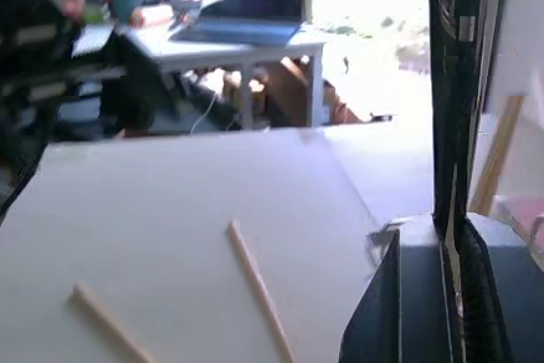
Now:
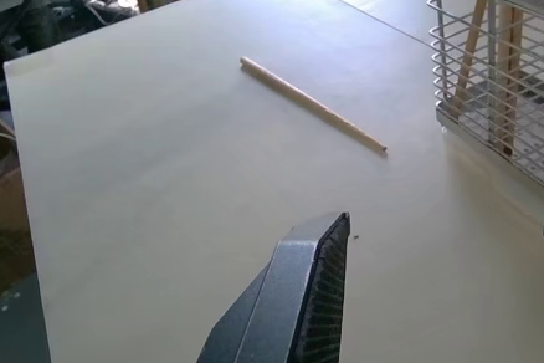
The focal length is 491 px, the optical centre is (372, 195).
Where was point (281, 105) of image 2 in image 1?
[239, 289]
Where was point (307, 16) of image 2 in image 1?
[315, 192]
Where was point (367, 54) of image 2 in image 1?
[345, 257]
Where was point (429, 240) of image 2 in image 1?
out of view
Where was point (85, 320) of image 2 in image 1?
out of view
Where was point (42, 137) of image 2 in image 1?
[21, 241]
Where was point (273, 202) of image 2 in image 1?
out of view
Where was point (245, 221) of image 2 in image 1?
out of view
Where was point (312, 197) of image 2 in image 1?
out of view
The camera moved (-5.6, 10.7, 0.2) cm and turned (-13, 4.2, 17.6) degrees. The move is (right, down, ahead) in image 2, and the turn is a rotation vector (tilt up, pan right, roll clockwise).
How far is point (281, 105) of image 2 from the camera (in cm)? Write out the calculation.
Match in image 1: (239, 289)
Lens distortion: small
With the camera's turn undone = (239, 289) rotated by (13, -4.2, -17.6) degrees = (222, 220)
Disparity in y = 220 - 105 = 115 px
Pixels from centre = 220 - 195 = 25 px
Depth = (focal length × move down - pixels from centre × move ahead) / disparity = (491 × 10.7 - 25 × 0.2) / 115 = (5253.7 - 5) / 115 = 5248.7 / 115 = 45.6 cm
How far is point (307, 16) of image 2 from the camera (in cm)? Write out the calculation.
Match in image 1: (315, 192)
Lens distortion: small
With the camera's turn undone = (315, 192) rotated by (13, -4.2, -17.6) degrees = (261, 104)
Disparity in y = 104 - 16 = 88 px
Pixels from centre = 104 - 195 = -91 px
Depth = (focal length × move down - pixels from centre × move ahead) / disparity = (491 × 10.7 - (-91) × 0.2) / 88 = (5253.7 - (-18.2)) / 88 = 5271.9 / 88 = 59.9 cm
